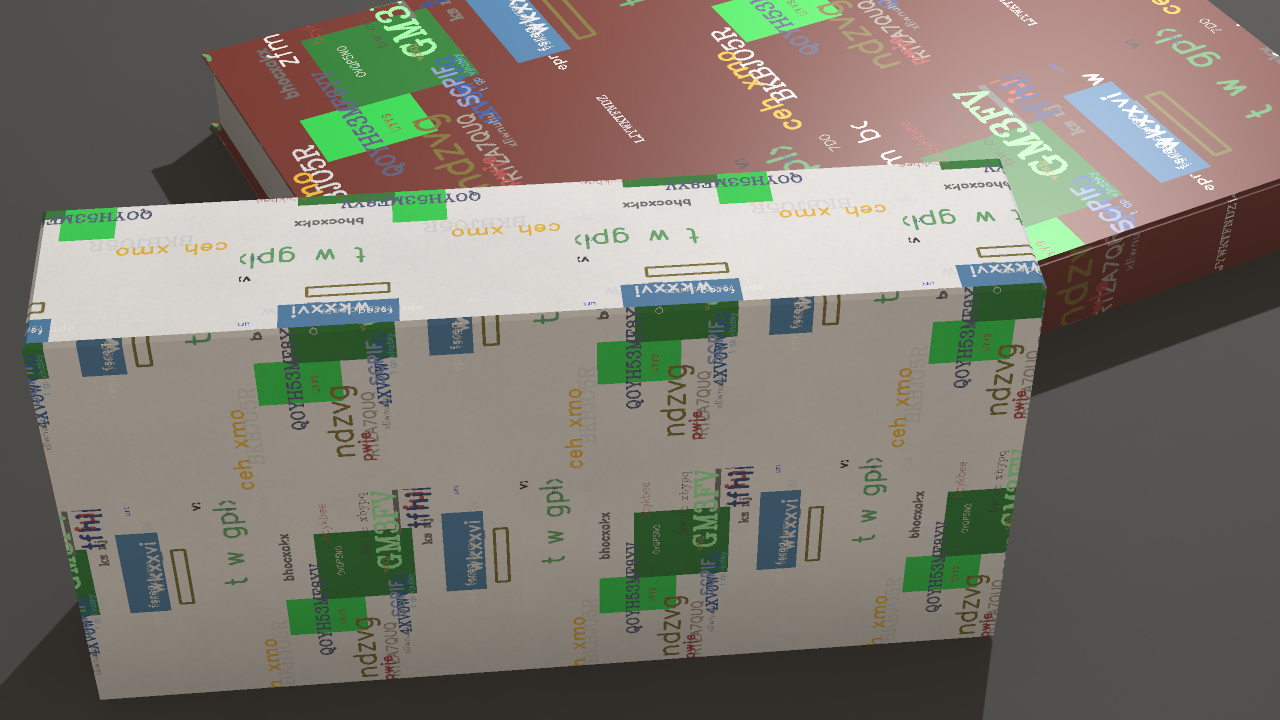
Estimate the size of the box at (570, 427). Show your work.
Actual size ≈ 17.5 cm
Opposite edges: (46, 457), (1029, 402)
Size in the image = √((1029 − 46)² + (457 − 402)²) = 985 px
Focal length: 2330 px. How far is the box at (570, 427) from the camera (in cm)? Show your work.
Distance = focal length × actual size ÷ size in the image = 2330 × 17.5 ÷ 985 = 41.4 cm
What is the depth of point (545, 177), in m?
0.542
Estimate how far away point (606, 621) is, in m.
0.450
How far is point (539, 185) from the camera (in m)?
0.426
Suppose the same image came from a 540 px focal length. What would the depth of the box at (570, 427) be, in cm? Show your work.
Distance = focal length × actual size ÷ size in the image = 540 × 17.5 ÷ 985 = 9.6 cm
